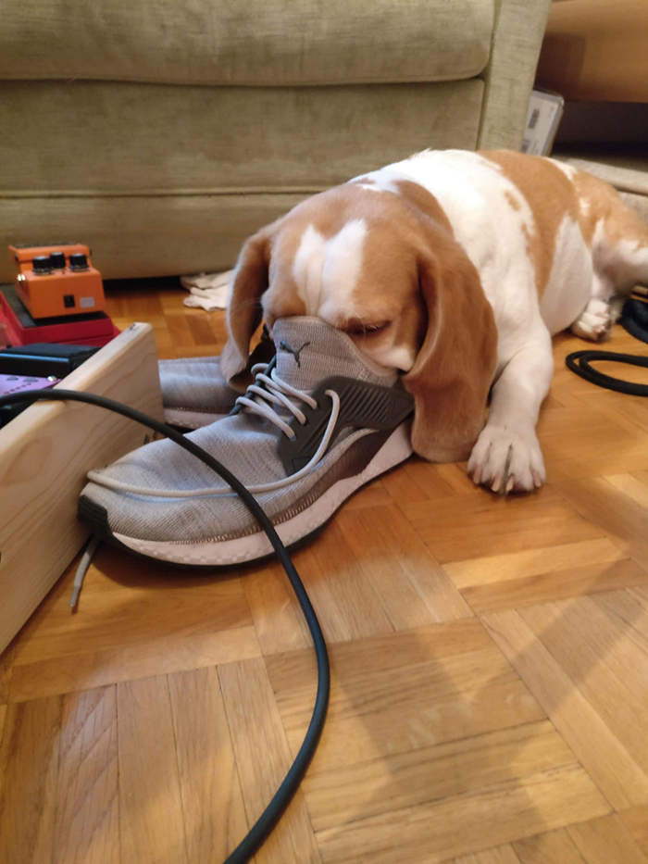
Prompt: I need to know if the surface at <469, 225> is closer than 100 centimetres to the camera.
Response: Yes

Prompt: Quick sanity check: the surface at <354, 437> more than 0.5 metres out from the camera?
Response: Yes

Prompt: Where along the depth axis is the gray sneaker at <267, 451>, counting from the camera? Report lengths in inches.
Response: 25.5 inches

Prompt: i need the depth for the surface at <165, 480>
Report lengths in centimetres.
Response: 61.2 centimetres

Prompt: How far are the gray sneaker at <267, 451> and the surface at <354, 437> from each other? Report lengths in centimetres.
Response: 7.3 centimetres

